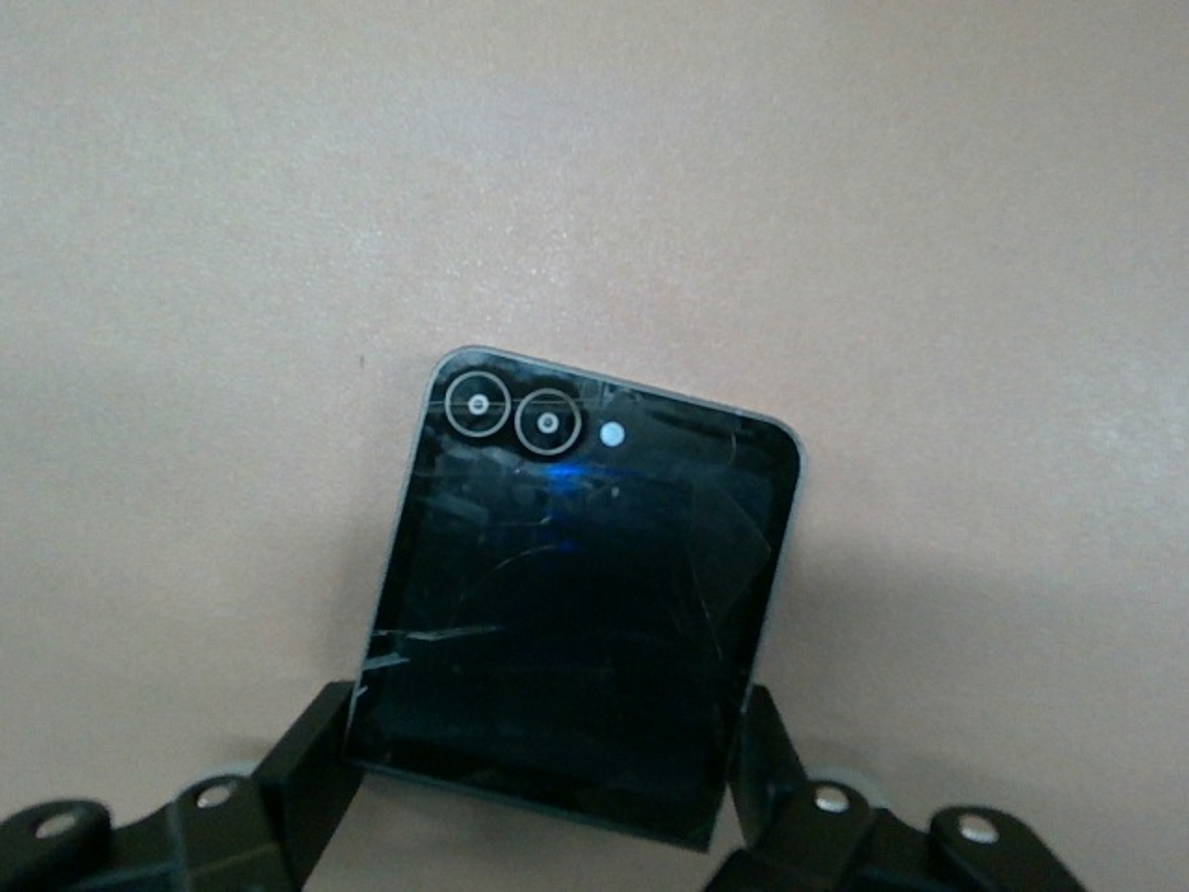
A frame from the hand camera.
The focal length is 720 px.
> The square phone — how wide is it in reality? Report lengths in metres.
It's about 0.073m across.
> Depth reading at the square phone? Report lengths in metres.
That's 0.139m.
